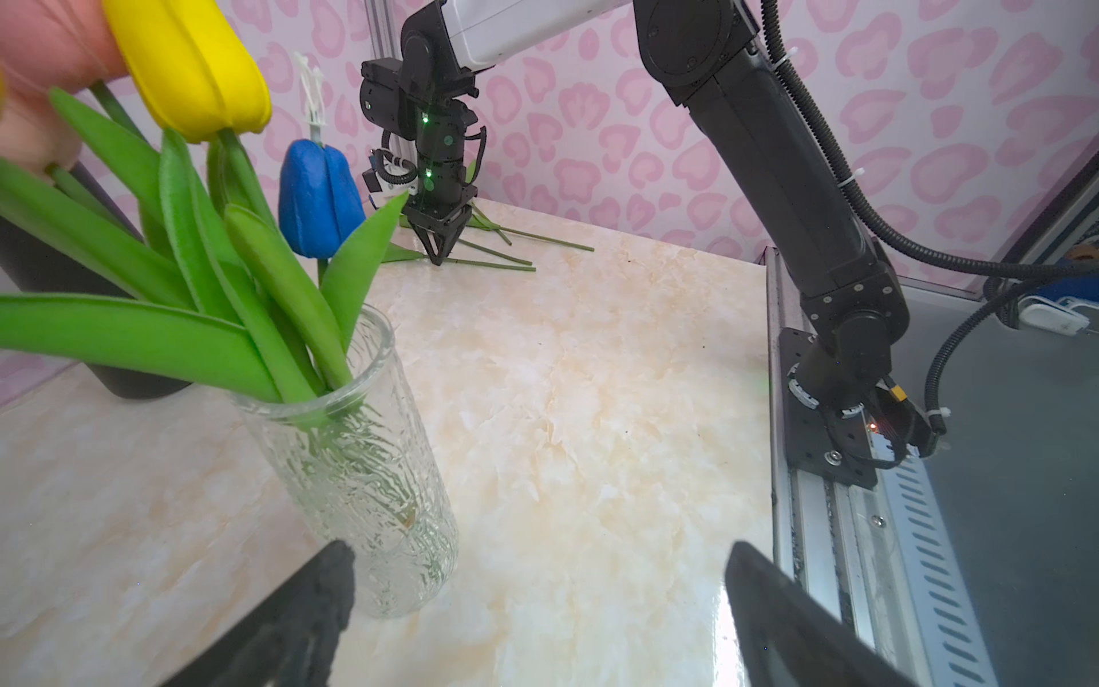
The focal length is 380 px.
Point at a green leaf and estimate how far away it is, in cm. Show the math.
Location: (101, 330)
Endpoints: (135, 369), (148, 303)
Apparent size = sqrt((148 - 135)^2 + (369 - 303)^2) = 67 px
Physical size: about 1.8 cm
Depth = focal length * physical size / apparent size = 380 * 1.8 / 67 = 10.2 cm
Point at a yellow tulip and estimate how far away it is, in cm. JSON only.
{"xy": [200, 82], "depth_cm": 11.2}
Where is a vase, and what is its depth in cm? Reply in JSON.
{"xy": [345, 447], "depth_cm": 16.6}
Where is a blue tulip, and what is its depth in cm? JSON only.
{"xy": [322, 213], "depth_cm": 15.2}
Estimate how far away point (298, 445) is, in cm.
15.8
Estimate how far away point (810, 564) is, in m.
0.299
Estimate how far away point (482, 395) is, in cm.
40.5
